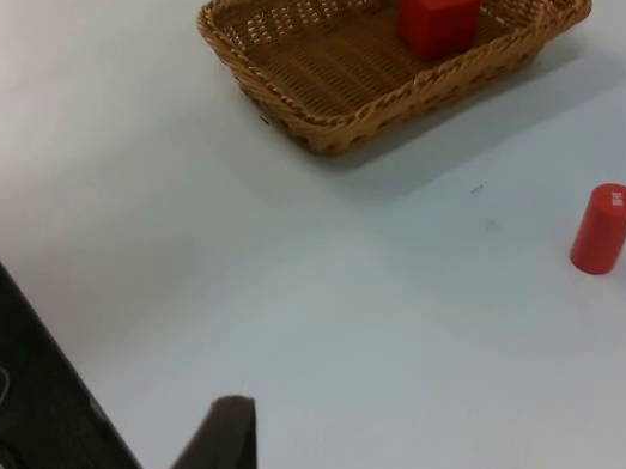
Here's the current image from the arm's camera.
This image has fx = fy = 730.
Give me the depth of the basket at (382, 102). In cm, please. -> 53.4 cm
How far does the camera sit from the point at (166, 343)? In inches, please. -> 18.1 in
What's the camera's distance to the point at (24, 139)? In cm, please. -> 59.5 cm
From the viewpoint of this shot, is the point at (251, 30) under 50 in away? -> yes
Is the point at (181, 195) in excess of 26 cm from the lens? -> yes
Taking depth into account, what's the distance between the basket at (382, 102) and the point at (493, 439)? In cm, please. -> 24.8 cm
